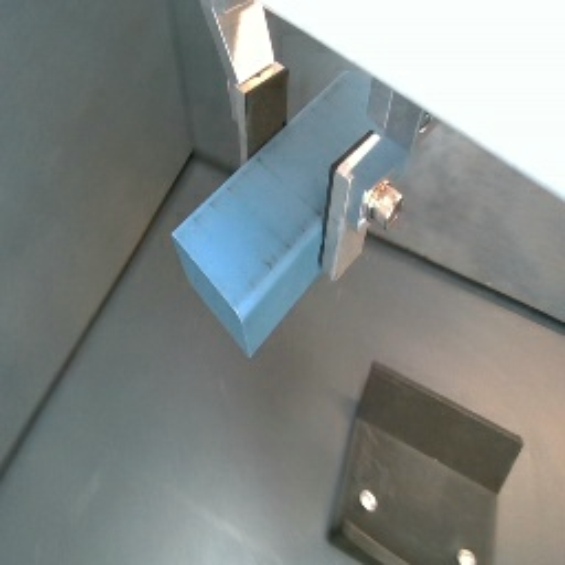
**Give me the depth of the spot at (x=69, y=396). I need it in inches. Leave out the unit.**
11.8

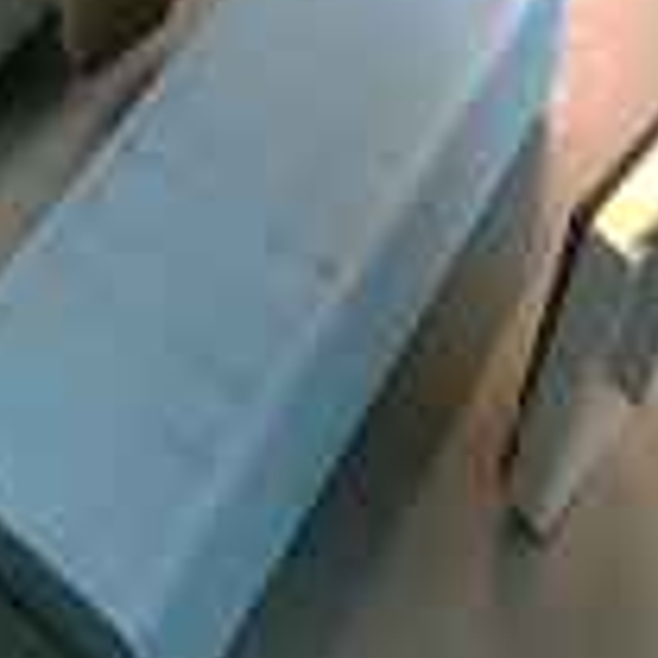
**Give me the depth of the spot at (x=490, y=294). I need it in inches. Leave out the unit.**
5.9

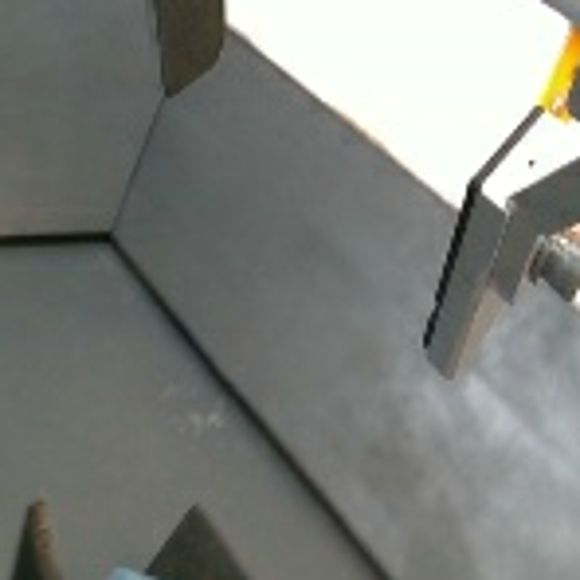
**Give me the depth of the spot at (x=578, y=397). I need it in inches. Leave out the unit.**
16.3

